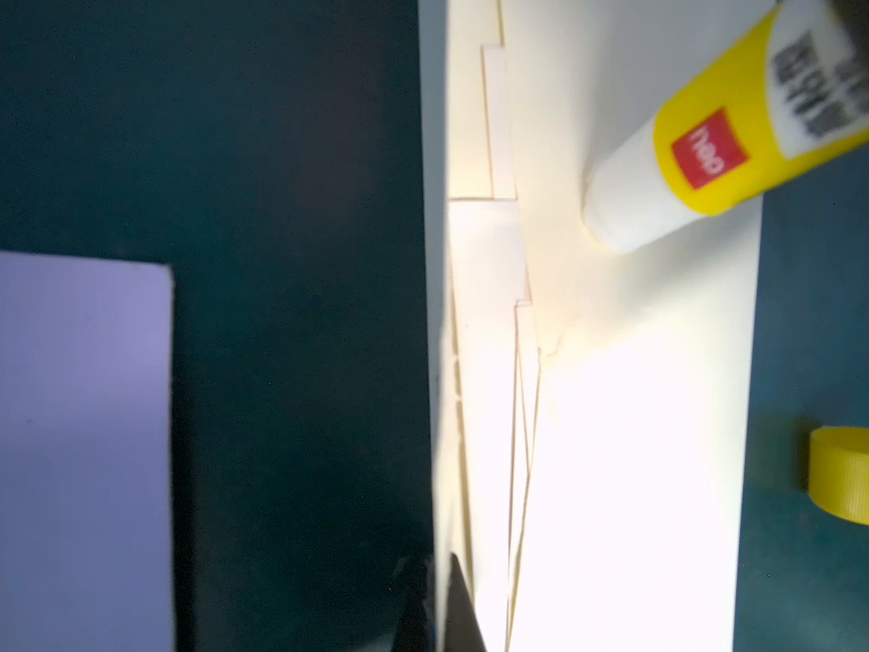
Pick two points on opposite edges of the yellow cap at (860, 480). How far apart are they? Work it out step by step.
Real size: about 3.4 cm
Endpoints: (855, 523), (868, 428)
Size in the image = sqrt((868 - 855)^2 + (523 - 428)^2) = 96 px
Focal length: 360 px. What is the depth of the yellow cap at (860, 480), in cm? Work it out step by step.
Depth = focal length * real size / size in the image = 360 * 3.4 / 96 = 12.8 cm
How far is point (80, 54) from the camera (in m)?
0.065
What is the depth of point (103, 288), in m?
0.070
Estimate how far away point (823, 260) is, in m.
0.129
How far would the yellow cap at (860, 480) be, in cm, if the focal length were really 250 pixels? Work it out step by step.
Depth = focal length * real size / size in the image = 250 * 3.4 / 96 = 8.9 cm
